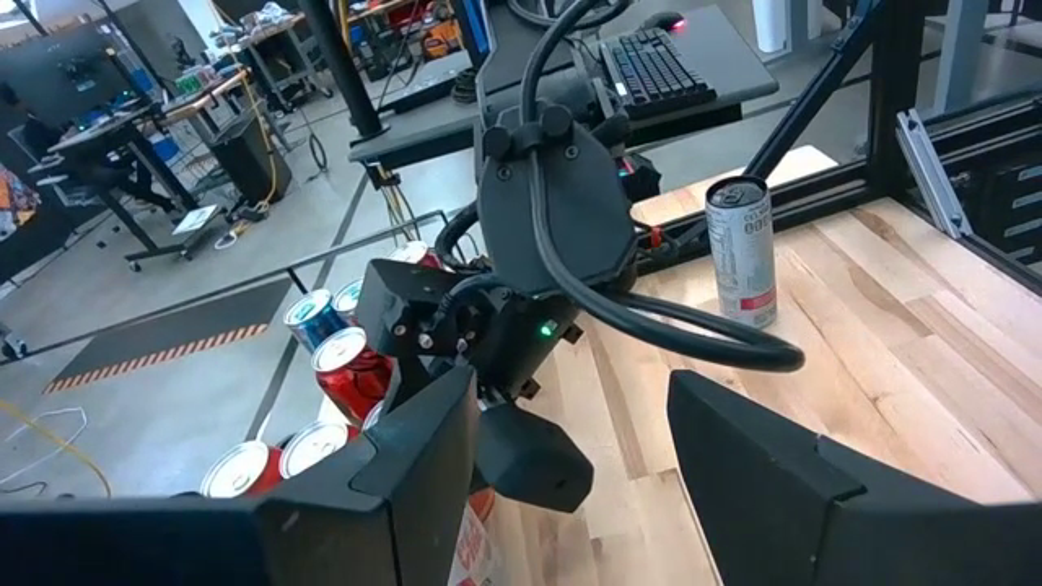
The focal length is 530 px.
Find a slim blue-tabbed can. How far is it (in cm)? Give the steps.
Pixel: (313, 319)
Edges: (294, 334), (333, 305)
Apparent size = √((333 - 294)² + (334 - 305)²) = 49 px
Real size ≈ 4.7 cm
Distance = focal length × real size / apparent size = 530 × 4.7 / 49 = 50.8 cm
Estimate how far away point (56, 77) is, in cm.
326.3
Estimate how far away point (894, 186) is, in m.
0.636
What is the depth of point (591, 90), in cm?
27.8
